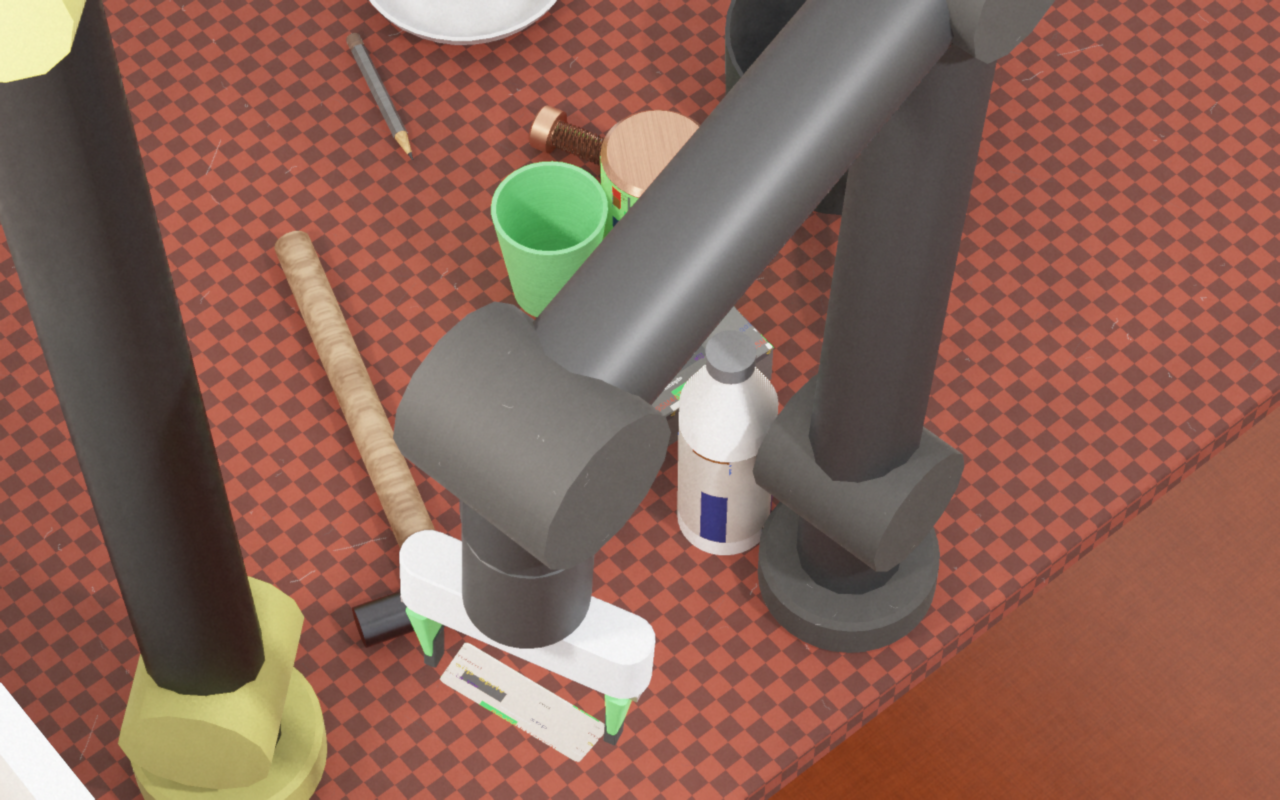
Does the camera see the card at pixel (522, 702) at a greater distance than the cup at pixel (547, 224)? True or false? False
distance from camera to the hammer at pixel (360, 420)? 1.95 metres
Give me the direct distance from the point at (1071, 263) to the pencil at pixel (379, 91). 0.49 metres
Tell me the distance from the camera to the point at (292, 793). 1.80 metres
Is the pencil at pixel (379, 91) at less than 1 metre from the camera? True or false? False
